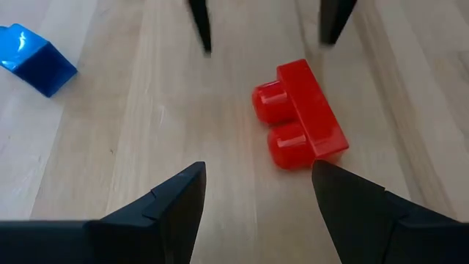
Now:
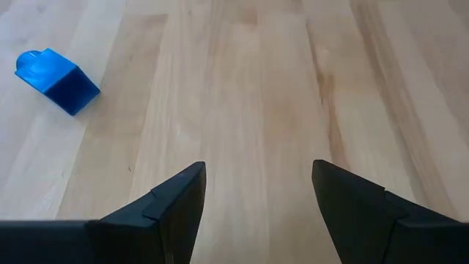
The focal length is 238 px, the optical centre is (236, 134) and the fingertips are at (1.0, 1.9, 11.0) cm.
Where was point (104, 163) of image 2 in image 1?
[84, 145]
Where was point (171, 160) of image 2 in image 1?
[155, 142]
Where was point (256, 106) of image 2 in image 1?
[243, 86]
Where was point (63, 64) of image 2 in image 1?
[33, 40]
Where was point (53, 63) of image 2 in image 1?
[23, 39]
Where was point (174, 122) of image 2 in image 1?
[156, 103]
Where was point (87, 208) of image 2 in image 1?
[67, 192]
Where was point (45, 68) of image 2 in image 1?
[13, 44]
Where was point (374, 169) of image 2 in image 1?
[363, 150]
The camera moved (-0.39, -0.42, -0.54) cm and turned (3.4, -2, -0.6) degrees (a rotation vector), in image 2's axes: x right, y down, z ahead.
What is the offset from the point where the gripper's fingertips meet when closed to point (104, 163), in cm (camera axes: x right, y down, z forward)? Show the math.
Match in image 1: (84, 145)
Lens distortion: small
Without the rotation = (84, 145) rotated by (-3.4, 2, 0.6) degrees = (95, 157)
Disparity in x = 95 - 104 = -9 px, too small to triangulate
Depth ≈ 17.4 cm
Right of the camera = (x - centre x) * depth / focal length = (104 - 236) * 17.4 / 238 = -9.7 cm
Down from the camera = (y - centre y) * depth / focal length = (163 - 134) * 17.4 / 238 = 2.1 cm
From the fingertips = (right, down, depth) - fingertips = (-9.7, 2.1, 17.4) - (1.0, 1.9, 11.0) = (-10.7, 0.2, 6.4) cm
Between the fingers? no
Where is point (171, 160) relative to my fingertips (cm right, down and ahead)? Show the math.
Match in image 1: (155, 142)
Lens distortion: small
Without the rotation = (155, 142) rotated by (-3.4, 2, 0.6) degrees = (164, 155)
Disparity in x = 164 - 171 = -7 px, too small to triangulate
Depth ≈ 17.2 cm
Right of the camera = (x - centre x) * depth / focal length = (171 - 236) * 17.2 / 238 = -4.7 cm
Down from the camera = (y - centre y) * depth / focal length = (160 - 134) * 17.2 / 238 = 1.9 cm
From the fingertips = (right, down, depth) - fingertips = (-4.7, 1.9, 17.2) - (1.0, 1.9, 11.0) = (-5.7, 0.0, 6.2) cm
Between the fingers? no
